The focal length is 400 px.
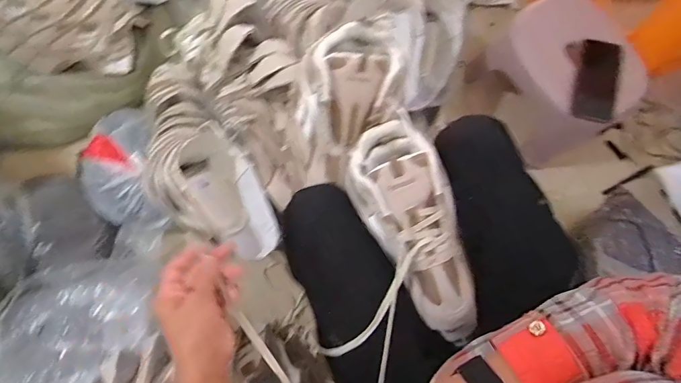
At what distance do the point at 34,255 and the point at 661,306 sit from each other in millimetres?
1006

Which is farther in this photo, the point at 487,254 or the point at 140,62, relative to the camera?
the point at 140,62

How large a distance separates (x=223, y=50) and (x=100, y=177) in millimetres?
427

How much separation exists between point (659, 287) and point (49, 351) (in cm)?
92.1

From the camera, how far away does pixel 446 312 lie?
1.511ft

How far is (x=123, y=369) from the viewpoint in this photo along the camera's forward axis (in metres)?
0.624

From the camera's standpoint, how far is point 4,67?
0.885 meters

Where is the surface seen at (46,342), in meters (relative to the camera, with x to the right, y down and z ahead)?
(-0.549, 0.281, 0.746)

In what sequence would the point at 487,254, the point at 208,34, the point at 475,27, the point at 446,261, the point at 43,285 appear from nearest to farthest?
the point at 446,261 → the point at 487,254 → the point at 208,34 → the point at 43,285 → the point at 475,27

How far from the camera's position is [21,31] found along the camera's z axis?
0.864 meters

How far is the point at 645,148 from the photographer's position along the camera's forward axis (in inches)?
37.29

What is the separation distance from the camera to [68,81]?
0.914 meters

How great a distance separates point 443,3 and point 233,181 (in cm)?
53.7

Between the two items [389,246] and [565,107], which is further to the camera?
[565,107]

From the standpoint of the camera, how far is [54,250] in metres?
0.821

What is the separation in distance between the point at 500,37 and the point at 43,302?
118.6 cm

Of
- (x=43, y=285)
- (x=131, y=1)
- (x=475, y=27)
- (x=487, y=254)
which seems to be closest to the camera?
(x=487, y=254)

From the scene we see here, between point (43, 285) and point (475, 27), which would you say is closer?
point (43, 285)

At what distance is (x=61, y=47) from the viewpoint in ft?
2.805

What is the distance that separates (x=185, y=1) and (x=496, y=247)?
35.18 inches

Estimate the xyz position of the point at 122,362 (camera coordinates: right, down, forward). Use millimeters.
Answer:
(-344, 270, 631)

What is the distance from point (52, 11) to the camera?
0.841 m

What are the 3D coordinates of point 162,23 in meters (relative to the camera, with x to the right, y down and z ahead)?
(-0.416, -0.392, 0.933)
